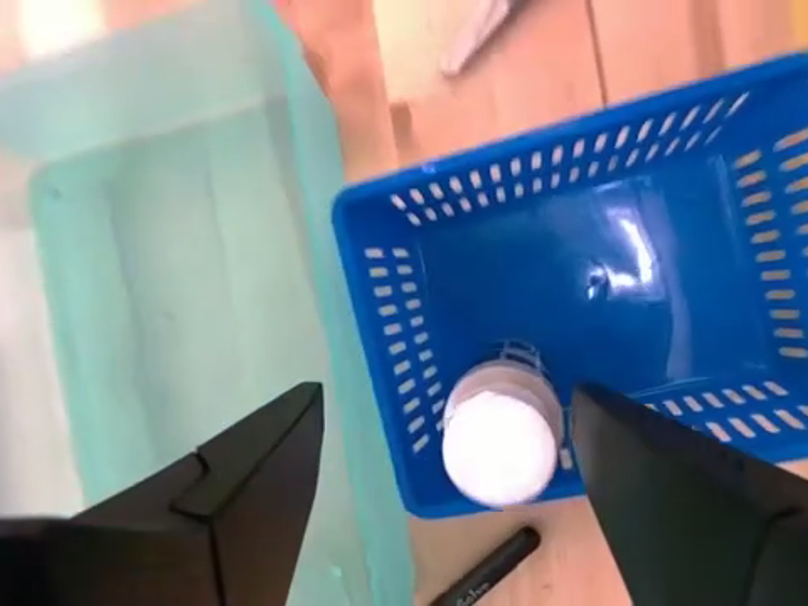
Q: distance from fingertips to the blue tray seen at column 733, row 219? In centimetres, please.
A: 15.8cm, roughly.
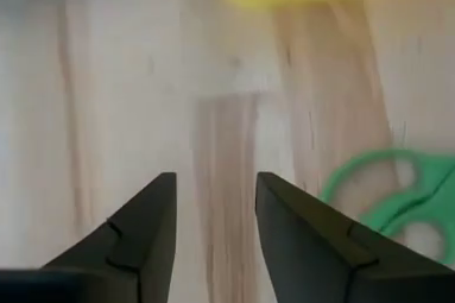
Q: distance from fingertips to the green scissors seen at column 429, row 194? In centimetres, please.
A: 11.0cm, roughly.
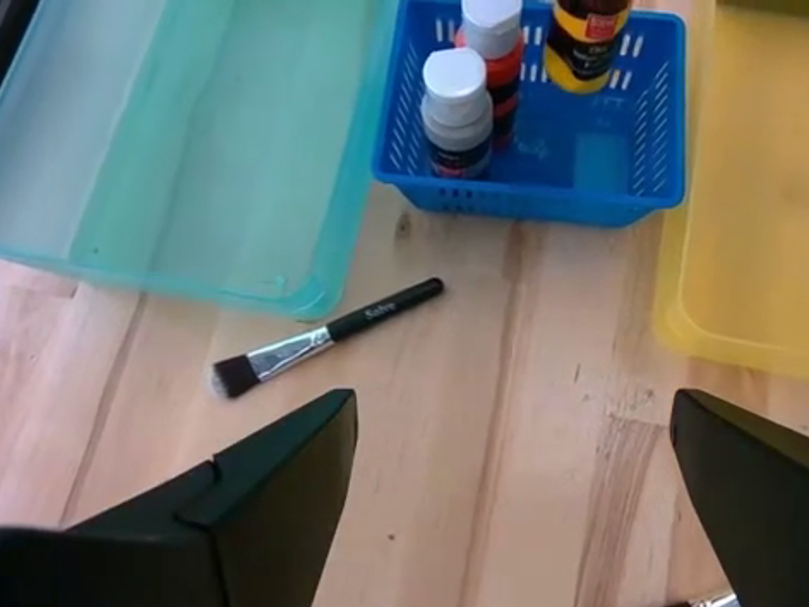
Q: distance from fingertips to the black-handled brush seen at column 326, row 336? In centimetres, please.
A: 21.1cm, roughly.
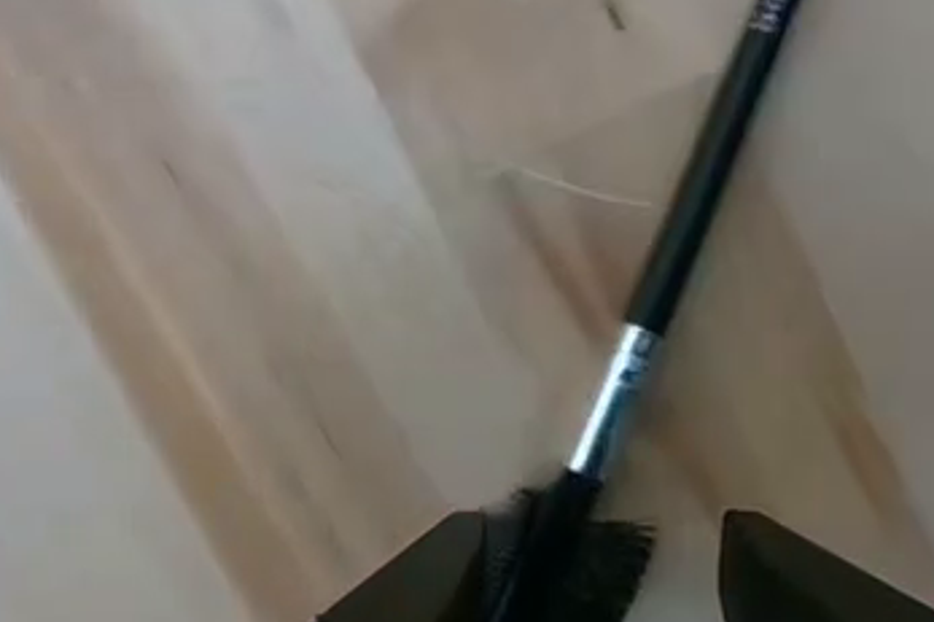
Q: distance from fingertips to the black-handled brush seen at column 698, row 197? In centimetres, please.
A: 4.8cm, roughly.
